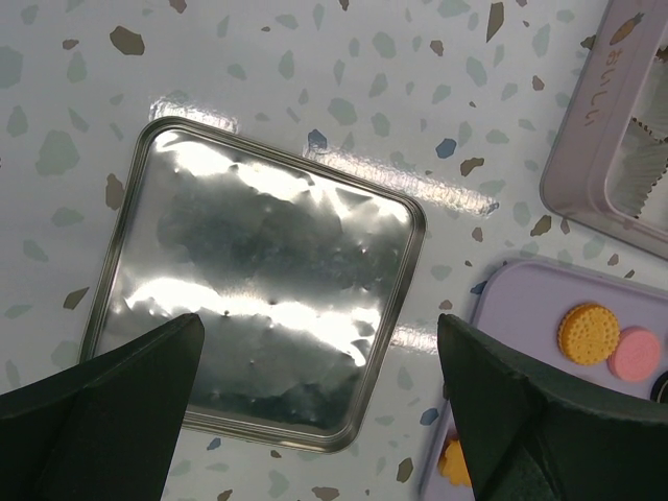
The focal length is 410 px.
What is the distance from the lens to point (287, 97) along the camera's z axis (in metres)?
0.253

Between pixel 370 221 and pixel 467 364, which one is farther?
pixel 370 221

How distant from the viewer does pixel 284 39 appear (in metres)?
0.247

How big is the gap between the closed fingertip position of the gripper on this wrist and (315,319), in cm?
12.9

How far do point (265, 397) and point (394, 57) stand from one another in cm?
24.0

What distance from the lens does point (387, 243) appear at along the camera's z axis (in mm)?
277

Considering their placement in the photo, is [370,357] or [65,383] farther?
[370,357]

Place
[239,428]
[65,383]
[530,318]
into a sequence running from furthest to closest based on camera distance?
[530,318] → [239,428] → [65,383]

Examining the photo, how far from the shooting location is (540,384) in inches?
3.21

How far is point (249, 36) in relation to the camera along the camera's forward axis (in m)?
0.243

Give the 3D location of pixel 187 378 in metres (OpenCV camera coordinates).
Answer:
(-0.050, 0.041, 0.132)

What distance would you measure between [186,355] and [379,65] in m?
0.215

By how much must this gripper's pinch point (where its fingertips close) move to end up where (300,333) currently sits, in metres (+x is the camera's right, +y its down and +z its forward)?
(-0.019, 0.029, 0.126)

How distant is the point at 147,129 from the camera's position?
0.236 metres

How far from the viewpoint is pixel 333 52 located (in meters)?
0.254

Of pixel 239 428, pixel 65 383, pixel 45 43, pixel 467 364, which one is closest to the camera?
pixel 65 383

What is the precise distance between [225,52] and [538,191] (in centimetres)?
23.2

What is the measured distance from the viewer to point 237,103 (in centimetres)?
24.8

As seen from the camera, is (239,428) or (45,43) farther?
(239,428)

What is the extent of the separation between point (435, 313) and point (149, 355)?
223mm

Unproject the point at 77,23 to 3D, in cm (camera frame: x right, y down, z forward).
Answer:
(-14.7, -12.9, 22.6)

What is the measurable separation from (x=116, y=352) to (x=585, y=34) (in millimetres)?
345

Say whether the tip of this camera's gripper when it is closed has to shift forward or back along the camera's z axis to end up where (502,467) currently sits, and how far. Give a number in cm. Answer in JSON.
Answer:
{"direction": "back", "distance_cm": 5.6}

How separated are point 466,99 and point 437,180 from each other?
0.057 metres

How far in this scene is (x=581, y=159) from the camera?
26.2 centimetres

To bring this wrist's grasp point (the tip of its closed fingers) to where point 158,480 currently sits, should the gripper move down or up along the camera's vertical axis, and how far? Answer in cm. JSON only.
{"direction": "down", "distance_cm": 3.8}

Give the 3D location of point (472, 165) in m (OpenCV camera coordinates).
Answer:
(0.092, -0.062, 0.283)
